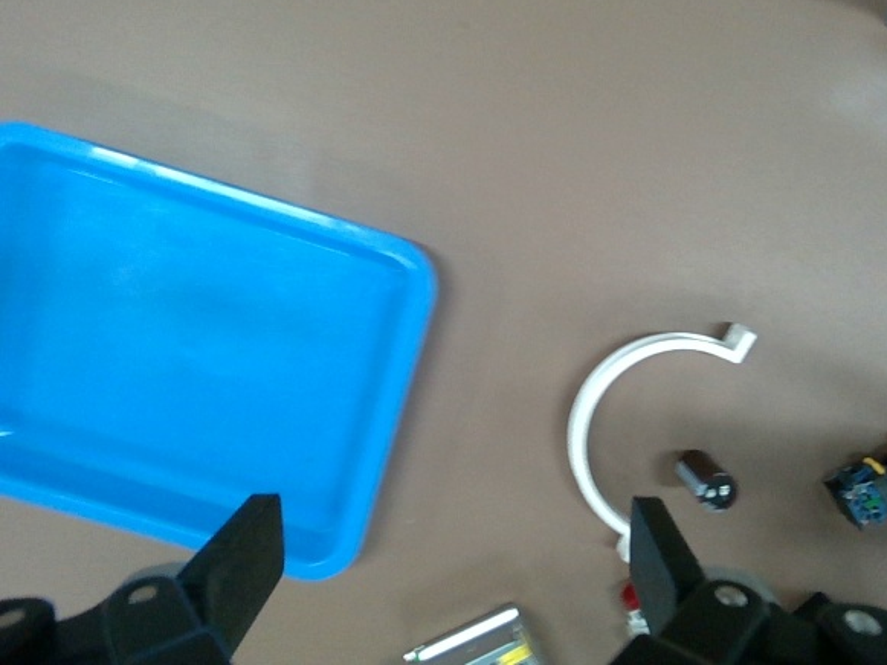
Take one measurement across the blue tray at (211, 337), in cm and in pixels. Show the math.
Real span ≈ 26.3 cm
Edge pixels: (124, 526), (226, 184)
Span in pixels = √((226 − 124)² + (526 − 184)²) = 357 px
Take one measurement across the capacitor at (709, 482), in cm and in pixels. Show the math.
Real span ≈ 5.1 cm
Edge pixels: (682, 454), (731, 504)
Span in pixels = √((731 − 682)² + (504 − 454)²) = 70 px
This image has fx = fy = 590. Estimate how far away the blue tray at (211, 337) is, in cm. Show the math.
Distance from the camera = focal length × real span / span in pixels = 590 × 26.3 / 357 = 43.5 cm
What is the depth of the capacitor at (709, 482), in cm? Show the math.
Distance from the camera = focal length × real span / span in pixels = 590 × 5.1 / 70 = 43.0 cm
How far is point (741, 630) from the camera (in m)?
0.095
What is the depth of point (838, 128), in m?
0.436
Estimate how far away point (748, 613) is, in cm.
9.9
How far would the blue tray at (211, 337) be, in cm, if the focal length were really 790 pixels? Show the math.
Distance from the camera = focal length × real span / span in pixels = 790 × 26.3 / 357 = 58.2 cm
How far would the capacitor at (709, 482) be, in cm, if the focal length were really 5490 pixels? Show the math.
Distance from the camera = focal length × real span / span in pixels = 5490 × 5.1 / 70 = 400.0 cm
